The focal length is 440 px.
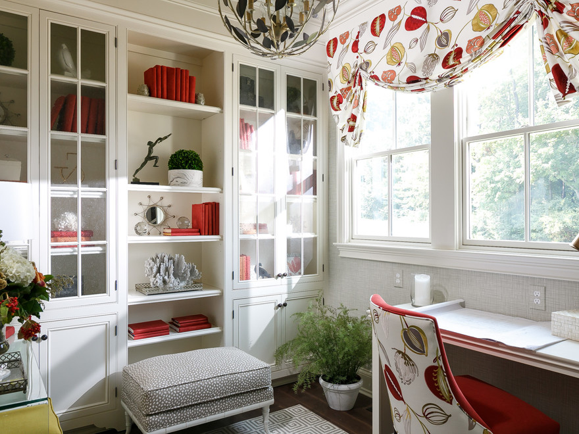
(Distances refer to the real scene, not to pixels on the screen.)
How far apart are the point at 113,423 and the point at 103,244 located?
1102mm

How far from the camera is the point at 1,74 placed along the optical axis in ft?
7.82

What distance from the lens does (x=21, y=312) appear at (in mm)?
1668

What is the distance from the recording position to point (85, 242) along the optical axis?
2.61 meters

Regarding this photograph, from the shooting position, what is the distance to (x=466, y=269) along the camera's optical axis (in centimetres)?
249

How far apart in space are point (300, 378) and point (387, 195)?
140 cm

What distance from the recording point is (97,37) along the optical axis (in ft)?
8.70

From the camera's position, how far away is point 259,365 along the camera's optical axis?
2.60 m

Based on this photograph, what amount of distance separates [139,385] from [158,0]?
230cm

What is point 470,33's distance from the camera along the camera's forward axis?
2279mm

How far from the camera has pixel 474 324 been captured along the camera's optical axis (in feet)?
7.00

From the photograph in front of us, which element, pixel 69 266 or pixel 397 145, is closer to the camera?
pixel 69 266

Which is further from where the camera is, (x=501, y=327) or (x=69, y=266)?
(x=69, y=266)

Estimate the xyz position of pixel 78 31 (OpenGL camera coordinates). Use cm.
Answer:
(-124, 110, -259)

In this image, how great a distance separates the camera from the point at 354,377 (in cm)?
300

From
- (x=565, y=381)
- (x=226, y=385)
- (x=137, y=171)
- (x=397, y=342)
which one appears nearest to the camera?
(x=397, y=342)

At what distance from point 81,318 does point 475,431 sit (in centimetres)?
215

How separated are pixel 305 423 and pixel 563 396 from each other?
4.75ft

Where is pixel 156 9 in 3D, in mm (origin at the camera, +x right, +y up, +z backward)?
(-848, 1321, -2788)

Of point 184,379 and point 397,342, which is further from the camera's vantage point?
point 184,379

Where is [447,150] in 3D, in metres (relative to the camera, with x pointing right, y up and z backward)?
(0.95, 0.40, -2.63)

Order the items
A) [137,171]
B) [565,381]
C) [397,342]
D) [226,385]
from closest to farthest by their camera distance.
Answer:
[397,342]
[565,381]
[226,385]
[137,171]

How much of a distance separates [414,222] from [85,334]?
2182 mm
